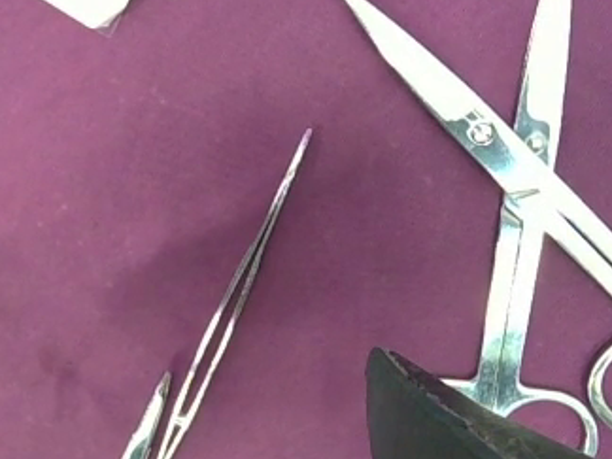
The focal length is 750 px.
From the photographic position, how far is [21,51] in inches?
7.17

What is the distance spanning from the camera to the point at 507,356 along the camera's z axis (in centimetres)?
19.4

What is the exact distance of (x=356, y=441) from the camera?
201 mm

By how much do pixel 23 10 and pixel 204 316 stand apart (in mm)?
90

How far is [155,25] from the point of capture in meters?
0.180

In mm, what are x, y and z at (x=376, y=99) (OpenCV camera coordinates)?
(16, -30, 182)

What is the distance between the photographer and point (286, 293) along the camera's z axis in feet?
0.633

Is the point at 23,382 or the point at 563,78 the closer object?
the point at 563,78

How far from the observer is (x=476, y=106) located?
7.10 inches

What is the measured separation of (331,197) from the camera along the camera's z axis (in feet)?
0.615

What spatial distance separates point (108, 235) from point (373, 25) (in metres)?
0.083

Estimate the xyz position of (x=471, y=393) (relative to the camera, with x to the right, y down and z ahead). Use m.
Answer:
(0.042, 0.042, 0.196)

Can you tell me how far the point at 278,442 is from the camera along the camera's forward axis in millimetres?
201

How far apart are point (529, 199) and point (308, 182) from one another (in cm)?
5.2

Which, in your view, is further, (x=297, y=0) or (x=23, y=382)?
(x=23, y=382)

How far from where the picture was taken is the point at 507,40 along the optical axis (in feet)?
0.587

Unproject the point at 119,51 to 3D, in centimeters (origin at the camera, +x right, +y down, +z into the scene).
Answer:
(-4.6, -4.4, 18.2)

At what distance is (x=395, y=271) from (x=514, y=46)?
5.8 cm

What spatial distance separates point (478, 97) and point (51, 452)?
14.8 cm

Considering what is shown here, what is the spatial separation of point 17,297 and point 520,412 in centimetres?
13.6
